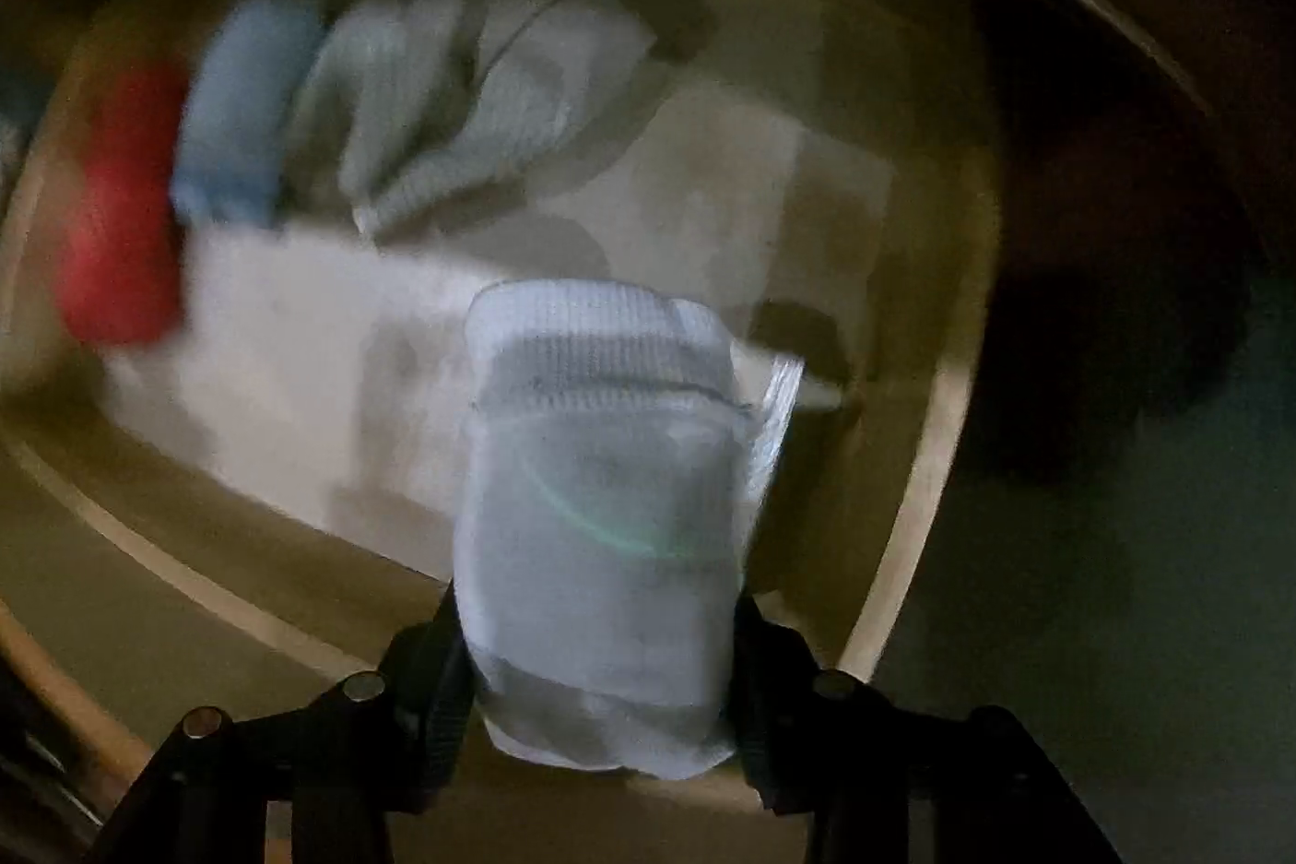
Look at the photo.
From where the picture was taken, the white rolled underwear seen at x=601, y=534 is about 0.091 metres away.
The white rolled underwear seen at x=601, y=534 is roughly 0.049 metres across.
